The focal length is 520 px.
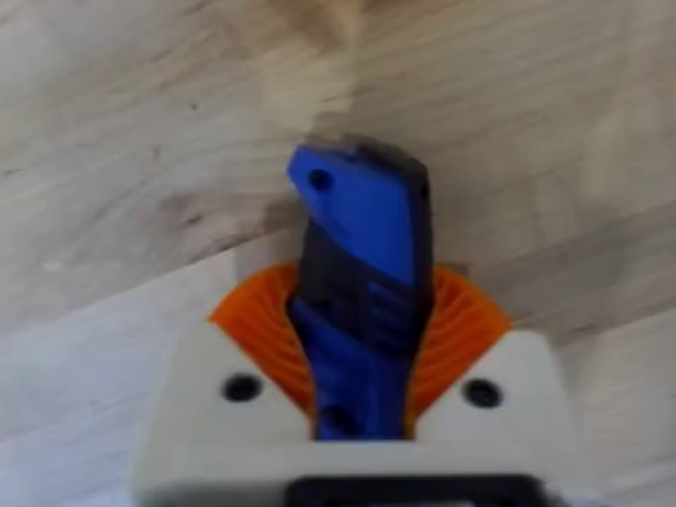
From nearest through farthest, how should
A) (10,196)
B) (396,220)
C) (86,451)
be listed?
(396,220)
(10,196)
(86,451)

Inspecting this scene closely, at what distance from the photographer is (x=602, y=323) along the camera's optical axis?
20.6 centimetres

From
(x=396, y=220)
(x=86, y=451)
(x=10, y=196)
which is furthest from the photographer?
(x=86, y=451)

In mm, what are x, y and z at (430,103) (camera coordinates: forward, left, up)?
(173, -31, 51)

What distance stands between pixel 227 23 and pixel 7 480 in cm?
24.4

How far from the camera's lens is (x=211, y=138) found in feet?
0.595

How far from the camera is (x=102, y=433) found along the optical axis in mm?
242

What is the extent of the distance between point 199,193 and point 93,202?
0.132ft

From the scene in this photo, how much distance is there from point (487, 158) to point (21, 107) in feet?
0.536

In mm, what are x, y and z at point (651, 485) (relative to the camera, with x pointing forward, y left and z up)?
(243, -149, -110)

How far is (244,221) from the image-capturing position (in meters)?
0.194

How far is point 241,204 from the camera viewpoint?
191mm

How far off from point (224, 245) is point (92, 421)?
0.114 m

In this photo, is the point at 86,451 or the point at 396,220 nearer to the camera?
the point at 396,220

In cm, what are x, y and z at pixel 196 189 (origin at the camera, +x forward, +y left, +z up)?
(19.0, 5.2, 2.4)

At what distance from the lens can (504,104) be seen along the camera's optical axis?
0.563ft

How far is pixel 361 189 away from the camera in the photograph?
16.1 centimetres

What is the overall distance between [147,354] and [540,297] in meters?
0.164

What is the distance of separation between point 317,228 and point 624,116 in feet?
0.361

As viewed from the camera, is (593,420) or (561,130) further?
(593,420)

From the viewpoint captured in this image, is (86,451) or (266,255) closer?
(266,255)

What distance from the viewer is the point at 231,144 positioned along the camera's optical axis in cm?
18.2

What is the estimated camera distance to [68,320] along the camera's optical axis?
0.710 ft
